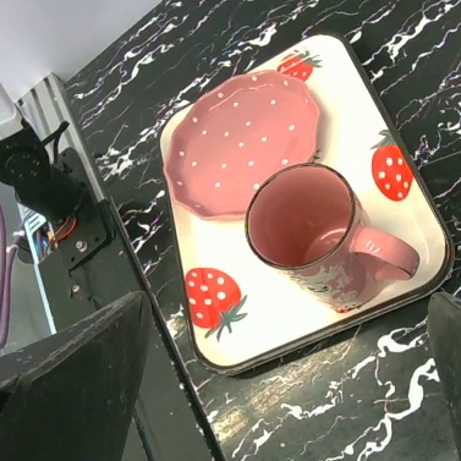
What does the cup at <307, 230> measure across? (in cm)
approx. 7.1 cm
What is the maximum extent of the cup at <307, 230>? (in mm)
approx. 137 mm
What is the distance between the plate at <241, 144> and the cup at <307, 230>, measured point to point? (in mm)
approx. 191 mm
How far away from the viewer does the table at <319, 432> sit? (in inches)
approx. 15.9 in
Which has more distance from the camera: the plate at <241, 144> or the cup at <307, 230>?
the plate
